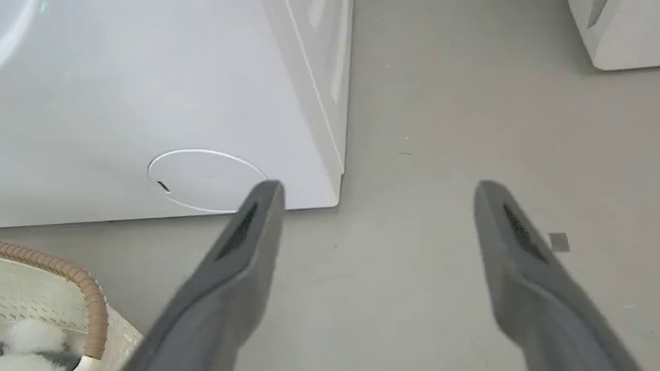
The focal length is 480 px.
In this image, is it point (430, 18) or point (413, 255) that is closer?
point (413, 255)

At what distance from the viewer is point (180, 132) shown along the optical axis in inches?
16.13

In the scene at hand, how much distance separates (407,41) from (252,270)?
2.063ft

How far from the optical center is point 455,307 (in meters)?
0.447

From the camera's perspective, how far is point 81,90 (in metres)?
0.372

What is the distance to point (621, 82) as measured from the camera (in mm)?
540

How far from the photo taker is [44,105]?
38.9cm

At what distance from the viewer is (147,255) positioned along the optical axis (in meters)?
0.548

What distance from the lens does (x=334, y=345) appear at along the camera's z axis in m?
0.454

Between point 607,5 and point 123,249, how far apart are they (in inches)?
23.21

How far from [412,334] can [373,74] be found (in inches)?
13.78

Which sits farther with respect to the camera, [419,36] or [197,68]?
[419,36]

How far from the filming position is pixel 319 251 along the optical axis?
0.511 metres

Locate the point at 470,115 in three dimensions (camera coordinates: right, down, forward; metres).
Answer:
(0.169, -0.085, 0.567)

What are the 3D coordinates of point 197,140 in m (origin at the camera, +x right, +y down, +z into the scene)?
(-0.111, -0.039, 0.416)

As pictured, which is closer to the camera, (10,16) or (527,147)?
(10,16)

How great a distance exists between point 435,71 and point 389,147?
0.135m
